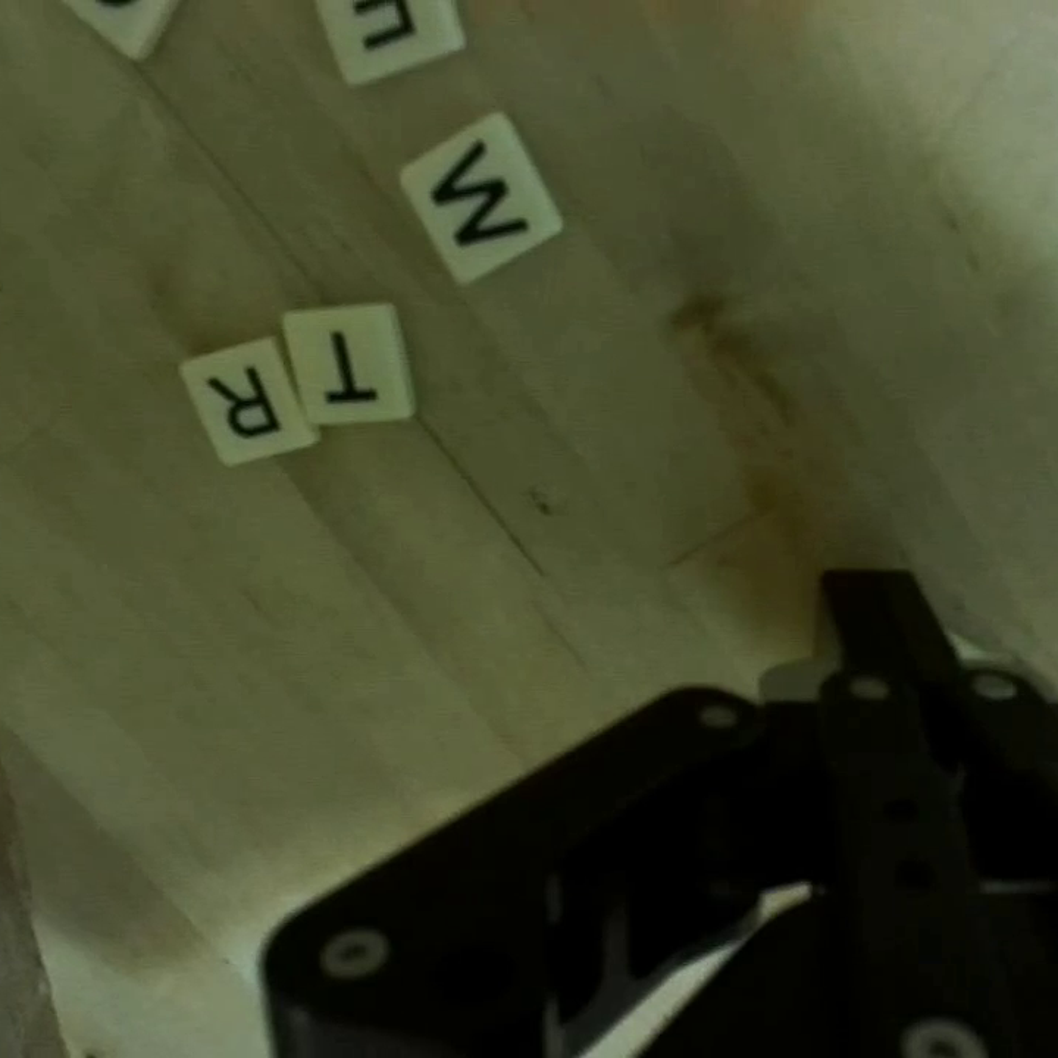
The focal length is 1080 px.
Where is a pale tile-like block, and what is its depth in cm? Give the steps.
Position in the image: (343, 340)
Edges: (338, 307), (361, 424)
Size in the image = sqrt((361 - 338)^2 + (424 - 307)^2) = 119 px
Actual size: about 1.9 cm
Distance = focal length * actual size / size in the image = 1080 * 1.9 / 119 = 17.2 cm
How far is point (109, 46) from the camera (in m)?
0.165
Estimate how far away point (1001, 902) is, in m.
0.094
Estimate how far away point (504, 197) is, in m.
0.157
